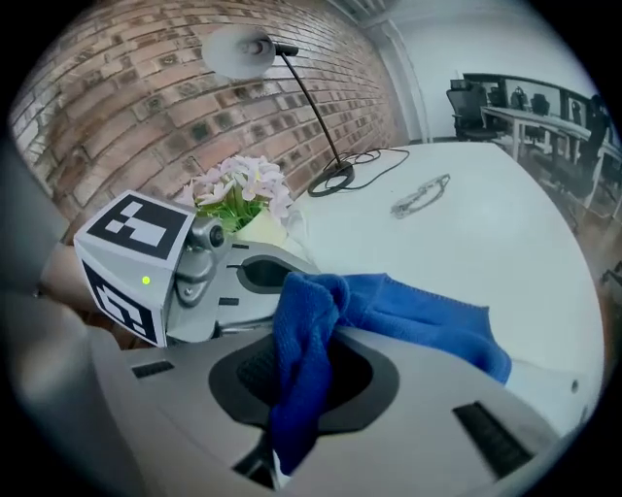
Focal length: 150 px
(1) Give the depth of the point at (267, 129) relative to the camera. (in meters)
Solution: 0.34m
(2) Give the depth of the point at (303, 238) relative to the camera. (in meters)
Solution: 0.27m
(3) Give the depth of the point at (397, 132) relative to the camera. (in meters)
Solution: 1.56m
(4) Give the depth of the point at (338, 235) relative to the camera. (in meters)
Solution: 0.24m
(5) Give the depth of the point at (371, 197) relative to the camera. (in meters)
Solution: 0.27m
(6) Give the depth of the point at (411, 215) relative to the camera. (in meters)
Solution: 0.19m
